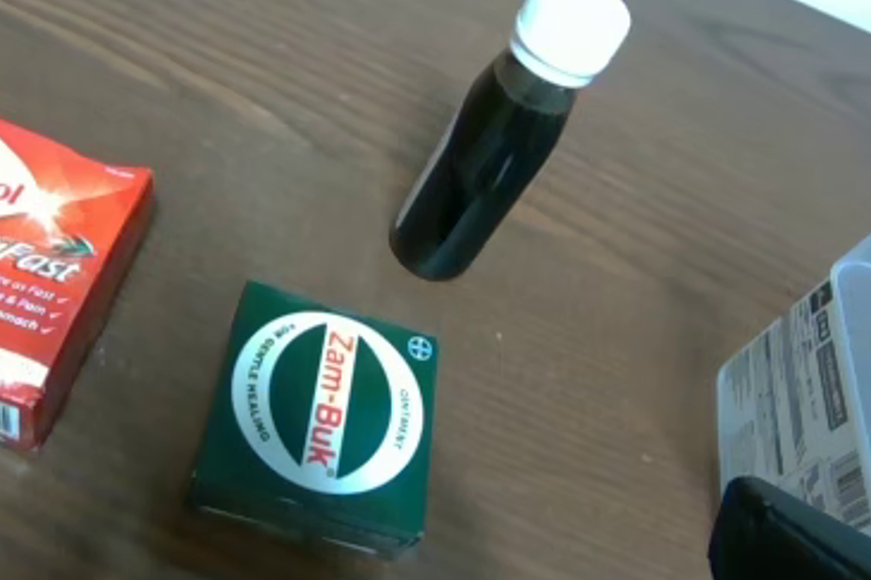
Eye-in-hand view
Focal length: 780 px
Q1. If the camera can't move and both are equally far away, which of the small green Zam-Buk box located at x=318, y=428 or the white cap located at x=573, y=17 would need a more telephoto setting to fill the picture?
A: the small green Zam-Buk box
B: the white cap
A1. B

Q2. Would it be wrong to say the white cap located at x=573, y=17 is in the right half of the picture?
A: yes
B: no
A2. B

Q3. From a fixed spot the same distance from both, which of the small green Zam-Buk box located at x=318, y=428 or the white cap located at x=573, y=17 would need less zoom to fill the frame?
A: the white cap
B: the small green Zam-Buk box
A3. B

